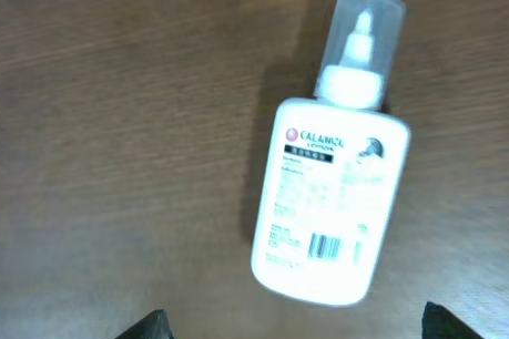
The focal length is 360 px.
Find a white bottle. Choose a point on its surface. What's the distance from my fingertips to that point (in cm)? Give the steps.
Where the fingertips would meet: at (280, 330), depth ~ 9.5 cm
White bottle: at (337, 143), depth ~ 15.9 cm
Forward = object depth - fingertip depth = 15.9 - 9.5 = 6.4 cm
Right of the fingertips ~ 2.5 cm
Down from the fingertips ~ -5.9 cm
Straight-line distance = sqrt(forward**2 + right**2 + down**2) = sqrt(6.4**2 + 2.5**2 + (-5.9)**2) = 9.1 cm
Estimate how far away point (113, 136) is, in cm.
20.8
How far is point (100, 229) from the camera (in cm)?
22.4
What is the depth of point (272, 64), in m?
0.186
